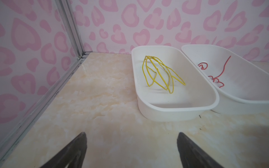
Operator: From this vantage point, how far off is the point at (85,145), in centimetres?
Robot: It's roughly 9.1cm from the lens.
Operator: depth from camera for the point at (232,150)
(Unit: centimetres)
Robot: About 17.5cm from the camera.
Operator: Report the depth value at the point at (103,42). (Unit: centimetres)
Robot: The camera is 43.9cm from the point at (103,42).
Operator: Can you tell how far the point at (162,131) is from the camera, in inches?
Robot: Roughly 7.8in.
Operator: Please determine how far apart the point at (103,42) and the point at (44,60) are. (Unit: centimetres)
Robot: approx 22.9cm
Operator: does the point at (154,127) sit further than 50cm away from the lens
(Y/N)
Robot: N
